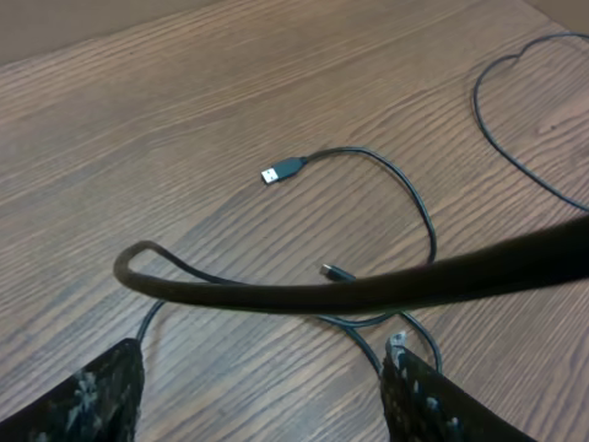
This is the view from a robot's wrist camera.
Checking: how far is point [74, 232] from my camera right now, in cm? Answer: About 31 centimeters
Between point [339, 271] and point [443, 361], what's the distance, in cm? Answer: About 11 centimeters
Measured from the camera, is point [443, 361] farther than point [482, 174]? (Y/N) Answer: N
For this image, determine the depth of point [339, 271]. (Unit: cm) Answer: About 34 centimeters
